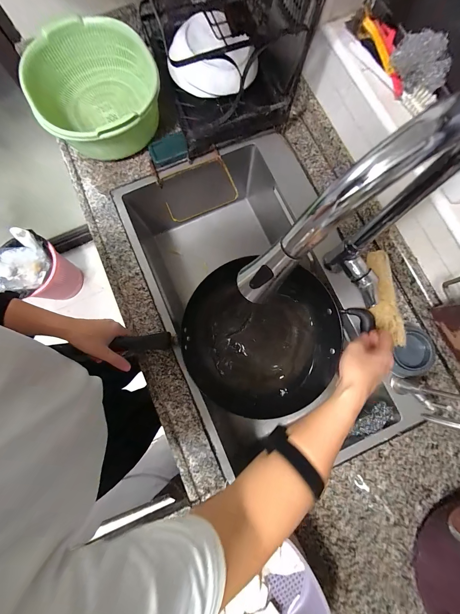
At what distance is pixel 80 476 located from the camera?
9.77 inches

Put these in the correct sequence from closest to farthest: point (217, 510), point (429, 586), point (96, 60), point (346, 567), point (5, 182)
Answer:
point (217, 510)
point (429, 586)
point (346, 567)
point (96, 60)
point (5, 182)

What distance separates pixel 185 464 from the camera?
484 mm

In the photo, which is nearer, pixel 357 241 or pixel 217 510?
pixel 217 510

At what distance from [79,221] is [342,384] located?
1.75 m

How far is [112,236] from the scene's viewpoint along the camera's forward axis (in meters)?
0.57

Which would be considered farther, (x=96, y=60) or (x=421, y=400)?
(x=96, y=60)

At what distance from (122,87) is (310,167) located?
511 millimetres

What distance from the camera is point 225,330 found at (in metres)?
0.60

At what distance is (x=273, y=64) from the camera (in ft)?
1.89

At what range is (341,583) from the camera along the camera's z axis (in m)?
0.45

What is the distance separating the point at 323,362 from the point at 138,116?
658mm

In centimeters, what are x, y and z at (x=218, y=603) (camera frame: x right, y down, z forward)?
(-0.9, 24.1, 19.9)

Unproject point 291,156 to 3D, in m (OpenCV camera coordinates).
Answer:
(0.154, -0.374, 0.606)

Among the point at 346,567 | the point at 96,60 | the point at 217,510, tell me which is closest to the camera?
the point at 217,510

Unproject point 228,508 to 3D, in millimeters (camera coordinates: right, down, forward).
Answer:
(-1, 216, 262)

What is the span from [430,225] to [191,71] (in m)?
0.60

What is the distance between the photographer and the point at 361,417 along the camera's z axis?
51.7 centimetres

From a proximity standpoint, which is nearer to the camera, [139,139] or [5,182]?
[139,139]

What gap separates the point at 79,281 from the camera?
1326mm

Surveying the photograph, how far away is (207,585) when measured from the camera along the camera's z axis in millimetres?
193

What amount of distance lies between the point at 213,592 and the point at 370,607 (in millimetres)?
486

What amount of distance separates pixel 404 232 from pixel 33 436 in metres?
0.65
